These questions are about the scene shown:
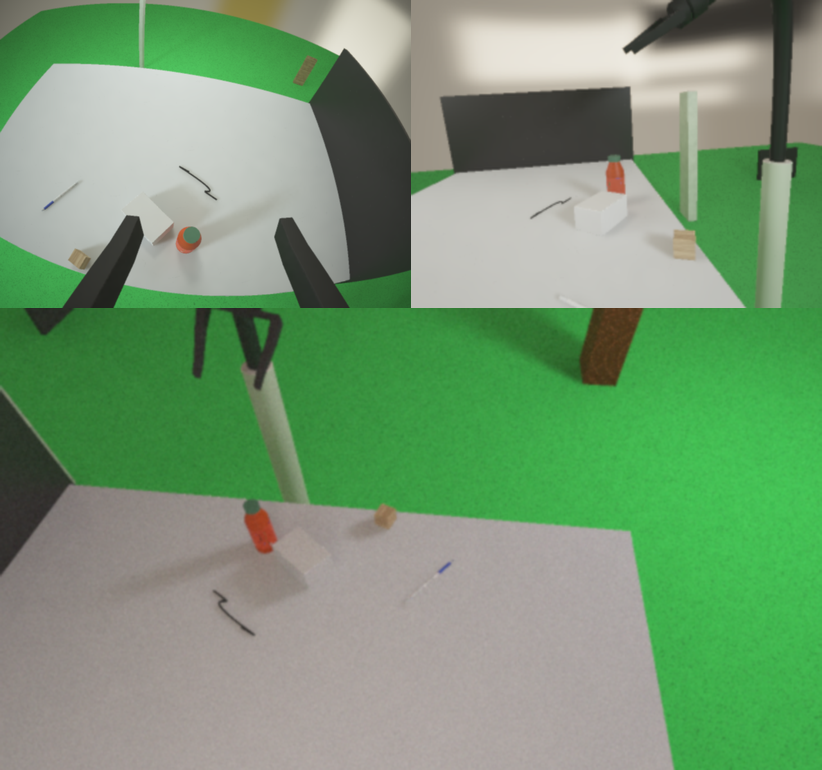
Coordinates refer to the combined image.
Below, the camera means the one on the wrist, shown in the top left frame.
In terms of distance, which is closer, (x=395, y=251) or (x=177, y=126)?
(x=395, y=251)

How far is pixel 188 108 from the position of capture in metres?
0.693

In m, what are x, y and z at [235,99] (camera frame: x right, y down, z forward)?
(0.120, -0.213, 0.768)

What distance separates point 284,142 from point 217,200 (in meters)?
0.347

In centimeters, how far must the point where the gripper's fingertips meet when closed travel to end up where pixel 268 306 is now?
132.6

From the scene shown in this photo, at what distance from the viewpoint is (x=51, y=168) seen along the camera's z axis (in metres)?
0.472

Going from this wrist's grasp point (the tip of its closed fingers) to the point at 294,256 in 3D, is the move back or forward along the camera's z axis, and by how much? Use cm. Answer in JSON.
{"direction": "back", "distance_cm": 3.2}

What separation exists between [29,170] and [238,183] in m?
0.640

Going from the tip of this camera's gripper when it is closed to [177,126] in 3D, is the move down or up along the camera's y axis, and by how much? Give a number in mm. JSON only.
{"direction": "up", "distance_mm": 136}

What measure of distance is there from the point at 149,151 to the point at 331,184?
0.630 metres

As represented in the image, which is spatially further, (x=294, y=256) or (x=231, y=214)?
(x=231, y=214)

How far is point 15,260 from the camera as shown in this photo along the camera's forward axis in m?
0.789

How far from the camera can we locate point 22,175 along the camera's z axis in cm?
43.4

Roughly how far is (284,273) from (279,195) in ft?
0.754

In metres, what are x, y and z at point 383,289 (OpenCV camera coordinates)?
(1.681, 1.281, 1.057)

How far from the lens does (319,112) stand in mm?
790

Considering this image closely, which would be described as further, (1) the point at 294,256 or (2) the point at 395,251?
(2) the point at 395,251

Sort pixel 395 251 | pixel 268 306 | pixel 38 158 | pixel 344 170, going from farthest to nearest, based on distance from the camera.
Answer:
pixel 268 306 → pixel 344 170 → pixel 38 158 → pixel 395 251

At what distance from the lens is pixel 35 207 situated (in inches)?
15.78

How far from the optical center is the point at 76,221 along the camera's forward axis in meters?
0.415

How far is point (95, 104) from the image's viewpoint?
0.632 m

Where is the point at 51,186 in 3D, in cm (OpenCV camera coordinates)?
(-43.1, 8.9, 44.6)

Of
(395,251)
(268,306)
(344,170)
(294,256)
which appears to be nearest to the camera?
(294,256)

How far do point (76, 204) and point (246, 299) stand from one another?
1116 millimetres

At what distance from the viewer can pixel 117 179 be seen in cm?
50.2

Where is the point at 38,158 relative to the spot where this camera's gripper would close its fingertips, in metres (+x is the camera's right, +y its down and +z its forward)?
(-0.520, -0.032, 0.358)

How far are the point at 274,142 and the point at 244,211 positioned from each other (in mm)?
284
